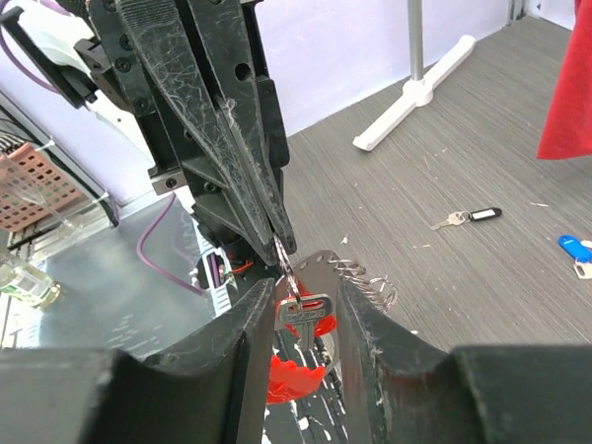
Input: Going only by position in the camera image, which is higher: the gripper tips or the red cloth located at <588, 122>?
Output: The red cloth located at <588, 122>
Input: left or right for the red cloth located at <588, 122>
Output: Right
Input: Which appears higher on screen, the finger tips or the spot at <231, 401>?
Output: The finger tips
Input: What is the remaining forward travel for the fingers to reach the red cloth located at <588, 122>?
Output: Approx. 28.4cm
